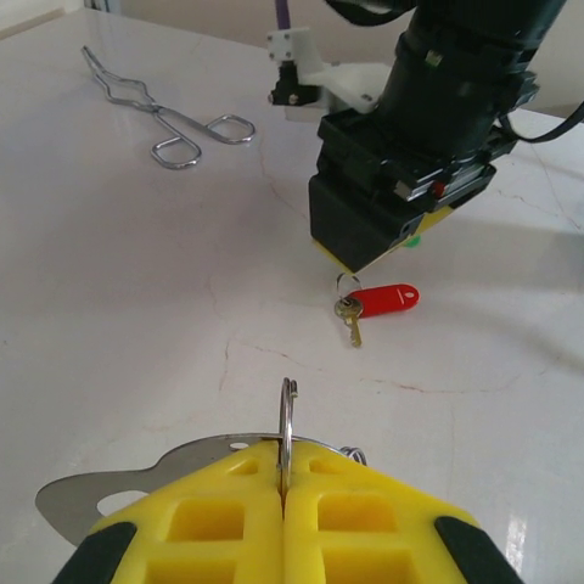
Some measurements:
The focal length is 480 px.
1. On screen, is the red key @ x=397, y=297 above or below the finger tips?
In the picture, the red key @ x=397, y=297 is above the finger tips.
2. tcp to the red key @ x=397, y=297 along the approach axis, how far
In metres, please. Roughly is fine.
0.21 m along the approach axis.
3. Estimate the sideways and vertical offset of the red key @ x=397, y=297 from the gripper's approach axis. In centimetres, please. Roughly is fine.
Go 7 cm right and 7 cm down.
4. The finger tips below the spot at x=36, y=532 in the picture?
No.
